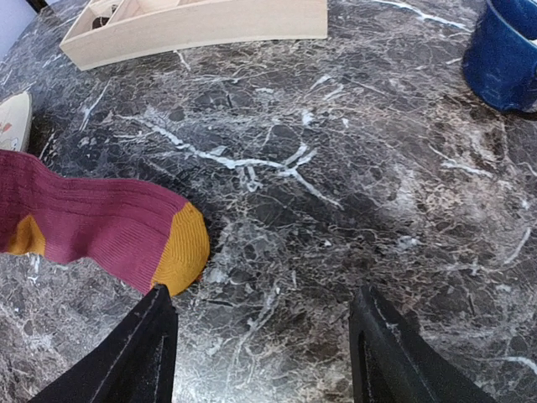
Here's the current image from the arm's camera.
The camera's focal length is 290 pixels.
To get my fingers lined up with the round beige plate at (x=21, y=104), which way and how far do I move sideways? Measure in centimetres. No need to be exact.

left by 34 cm

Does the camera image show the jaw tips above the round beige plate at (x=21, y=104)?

no

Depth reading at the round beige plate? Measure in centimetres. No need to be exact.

29 cm

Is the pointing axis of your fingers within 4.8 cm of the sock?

no

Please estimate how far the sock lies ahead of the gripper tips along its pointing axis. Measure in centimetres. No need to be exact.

9 cm

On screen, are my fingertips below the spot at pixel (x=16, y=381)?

no

